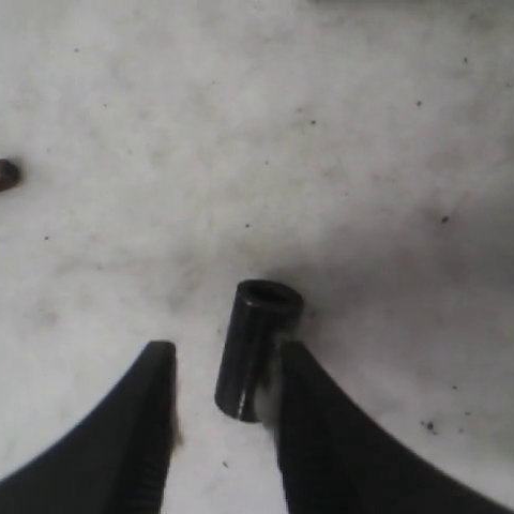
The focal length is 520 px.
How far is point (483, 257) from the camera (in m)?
0.122
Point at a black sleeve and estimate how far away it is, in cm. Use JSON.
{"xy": [255, 348], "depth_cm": 13.1}
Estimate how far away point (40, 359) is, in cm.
18.0
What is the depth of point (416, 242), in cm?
12.7
